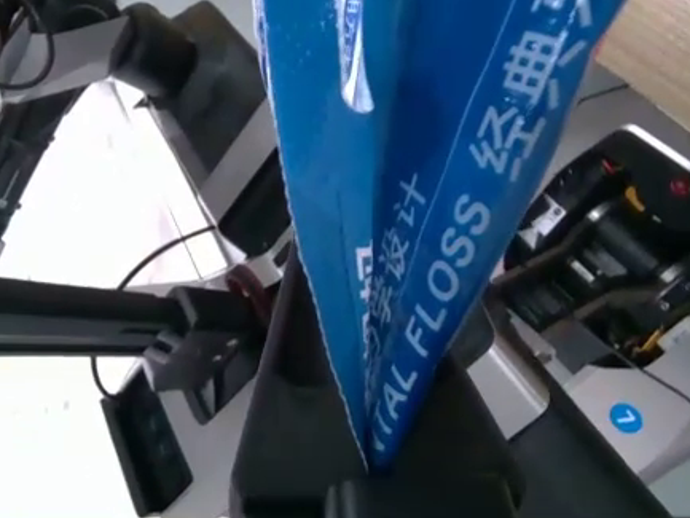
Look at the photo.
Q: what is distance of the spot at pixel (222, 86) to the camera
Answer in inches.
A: About 22.2in.
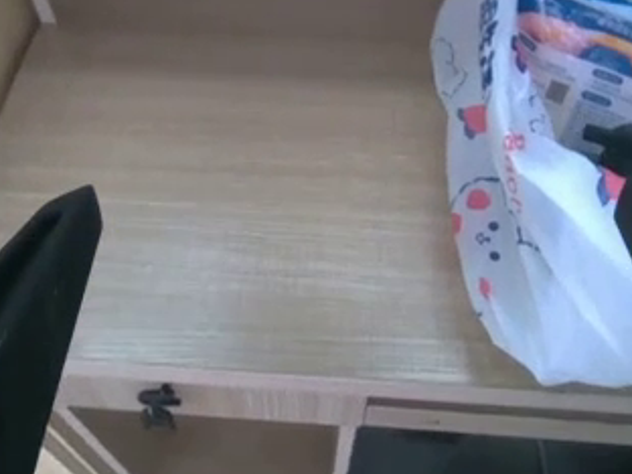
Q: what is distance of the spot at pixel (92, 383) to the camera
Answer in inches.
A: About 18.7in.
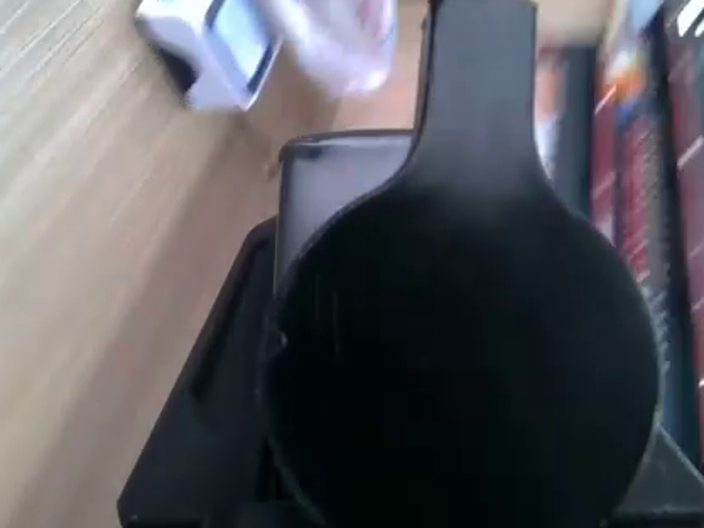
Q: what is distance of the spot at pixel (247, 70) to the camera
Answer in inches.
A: About 19.0in.
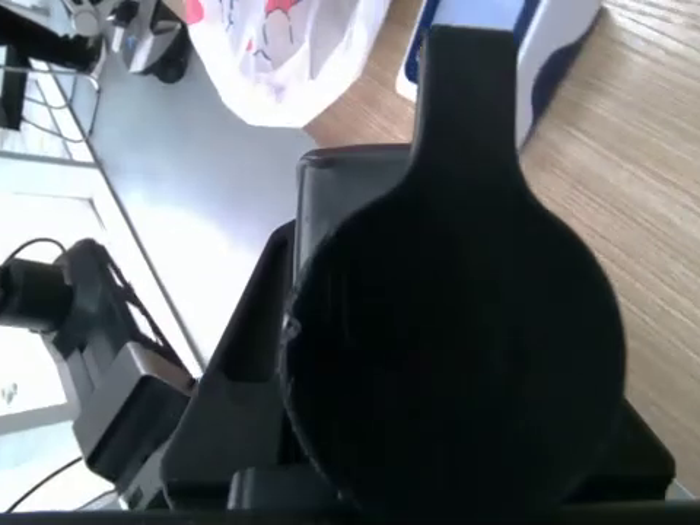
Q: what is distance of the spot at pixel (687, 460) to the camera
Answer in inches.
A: About 10.0in.
